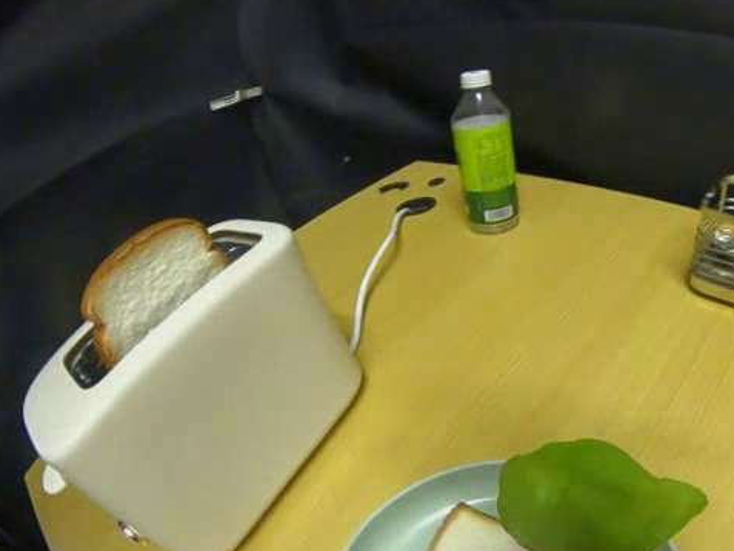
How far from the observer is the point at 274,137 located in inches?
40.88

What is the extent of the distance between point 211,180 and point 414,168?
1.363ft

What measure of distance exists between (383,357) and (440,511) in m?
0.193

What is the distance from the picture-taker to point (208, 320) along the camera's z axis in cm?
28.6

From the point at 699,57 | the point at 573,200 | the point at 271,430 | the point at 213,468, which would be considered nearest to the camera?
the point at 213,468

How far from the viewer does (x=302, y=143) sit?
1046 mm

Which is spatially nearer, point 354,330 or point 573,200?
point 354,330

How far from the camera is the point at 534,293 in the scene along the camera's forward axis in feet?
1.516

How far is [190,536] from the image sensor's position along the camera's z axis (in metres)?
0.281

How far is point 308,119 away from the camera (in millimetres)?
1006

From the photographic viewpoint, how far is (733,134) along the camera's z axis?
1.574 ft

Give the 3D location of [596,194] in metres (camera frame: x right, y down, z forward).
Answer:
(0.292, -0.134, 0.624)

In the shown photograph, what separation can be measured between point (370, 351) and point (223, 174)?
2.313 feet

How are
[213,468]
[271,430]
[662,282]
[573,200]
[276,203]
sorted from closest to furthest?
[213,468]
[271,430]
[662,282]
[573,200]
[276,203]

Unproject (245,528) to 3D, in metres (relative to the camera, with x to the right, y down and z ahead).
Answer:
(-0.103, 0.186, 0.312)

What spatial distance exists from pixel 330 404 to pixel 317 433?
26 mm

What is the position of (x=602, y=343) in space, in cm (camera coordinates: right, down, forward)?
(19.0, 6.1, 37.3)

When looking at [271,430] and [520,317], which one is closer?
[271,430]

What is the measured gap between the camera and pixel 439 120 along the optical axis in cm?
84.6

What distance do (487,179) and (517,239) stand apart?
8.9 centimetres

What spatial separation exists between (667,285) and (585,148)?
0.320 meters

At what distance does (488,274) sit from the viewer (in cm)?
51.2

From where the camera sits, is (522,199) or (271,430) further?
(522,199)
